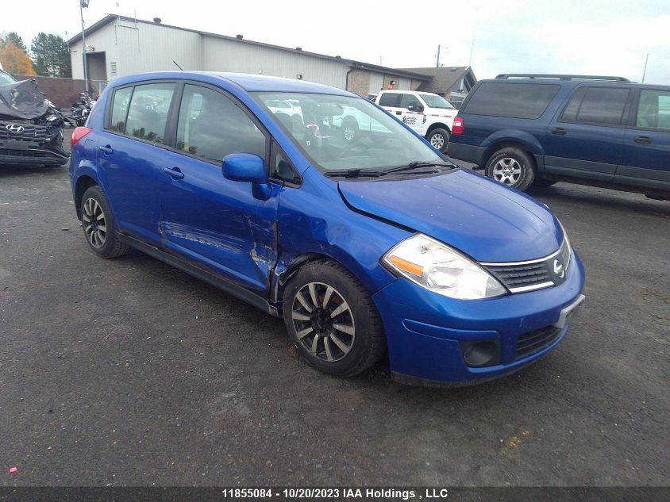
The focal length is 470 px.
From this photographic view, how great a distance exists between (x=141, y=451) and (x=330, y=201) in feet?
5.10

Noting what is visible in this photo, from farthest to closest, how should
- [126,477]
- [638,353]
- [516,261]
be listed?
[638,353]
[516,261]
[126,477]

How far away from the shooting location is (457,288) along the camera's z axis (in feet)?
7.55

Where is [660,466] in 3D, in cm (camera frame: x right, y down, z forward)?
(150, 99, 216)

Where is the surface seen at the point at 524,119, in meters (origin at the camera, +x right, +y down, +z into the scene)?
(3.11, -2.17, 7.74)

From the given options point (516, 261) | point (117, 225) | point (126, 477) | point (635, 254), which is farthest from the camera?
point (635, 254)

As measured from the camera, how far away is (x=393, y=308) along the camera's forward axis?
92.7 inches

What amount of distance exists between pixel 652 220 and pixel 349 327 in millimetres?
6274

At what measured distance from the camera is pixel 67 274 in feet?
13.6

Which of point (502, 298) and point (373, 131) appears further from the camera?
point (373, 131)

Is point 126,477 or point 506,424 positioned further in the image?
point 506,424

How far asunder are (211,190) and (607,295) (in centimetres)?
341

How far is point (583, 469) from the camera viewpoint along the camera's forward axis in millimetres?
2136

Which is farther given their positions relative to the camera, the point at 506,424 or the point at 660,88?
the point at 660,88

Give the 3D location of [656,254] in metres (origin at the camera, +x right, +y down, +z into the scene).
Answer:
(3.58, 0.04, 5.23)

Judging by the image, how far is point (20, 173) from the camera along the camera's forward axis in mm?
8560

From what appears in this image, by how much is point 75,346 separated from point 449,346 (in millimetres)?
2341

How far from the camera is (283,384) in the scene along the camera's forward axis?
270 centimetres

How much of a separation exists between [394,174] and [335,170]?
414 millimetres

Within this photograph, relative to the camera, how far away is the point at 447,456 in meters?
2.21

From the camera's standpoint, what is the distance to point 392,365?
2.48 metres

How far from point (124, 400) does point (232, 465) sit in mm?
795

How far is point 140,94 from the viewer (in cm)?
400
